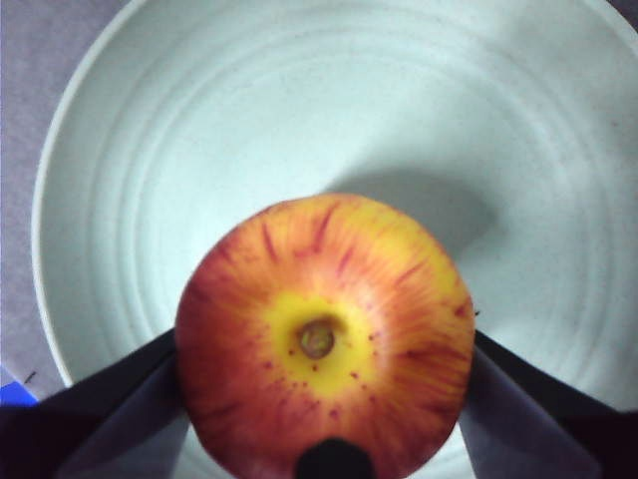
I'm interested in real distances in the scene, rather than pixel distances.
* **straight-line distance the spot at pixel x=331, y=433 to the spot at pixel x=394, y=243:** 4.2 cm.
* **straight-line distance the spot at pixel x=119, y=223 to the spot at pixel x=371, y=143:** 9.4 cm.
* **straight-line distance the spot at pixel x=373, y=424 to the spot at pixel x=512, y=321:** 7.4 cm.
